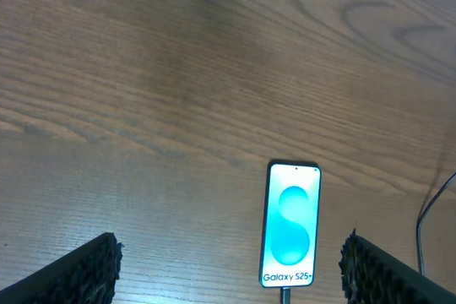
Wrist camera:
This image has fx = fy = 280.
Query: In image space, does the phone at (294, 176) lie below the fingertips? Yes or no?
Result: no
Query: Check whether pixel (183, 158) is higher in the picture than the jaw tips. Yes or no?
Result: yes
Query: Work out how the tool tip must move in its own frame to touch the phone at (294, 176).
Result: 0.078 m to the right / 0.112 m down / 0.234 m forward
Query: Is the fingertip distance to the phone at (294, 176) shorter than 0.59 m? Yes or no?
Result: yes
